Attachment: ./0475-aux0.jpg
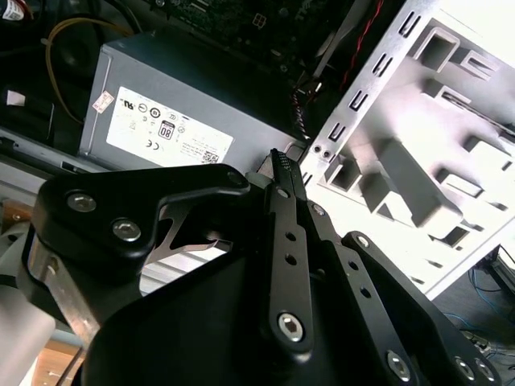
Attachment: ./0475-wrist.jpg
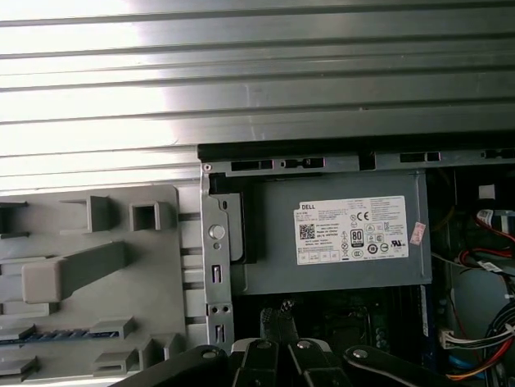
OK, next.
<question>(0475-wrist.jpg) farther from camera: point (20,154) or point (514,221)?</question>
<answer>Point (20,154).</answer>
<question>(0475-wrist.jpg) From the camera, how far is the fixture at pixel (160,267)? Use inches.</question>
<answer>That's 14.4 inches.</answer>
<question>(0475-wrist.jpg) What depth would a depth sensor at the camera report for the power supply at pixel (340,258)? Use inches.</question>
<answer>8.7 inches or so.</answer>
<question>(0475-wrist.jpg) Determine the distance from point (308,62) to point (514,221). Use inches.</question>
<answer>Roughly 10.5 inches in a straight line.</answer>
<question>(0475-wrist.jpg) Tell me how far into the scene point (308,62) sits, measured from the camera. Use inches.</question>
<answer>Depth: 15.1 inches.</answer>
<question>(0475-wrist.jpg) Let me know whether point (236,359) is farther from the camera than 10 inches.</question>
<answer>No</answer>
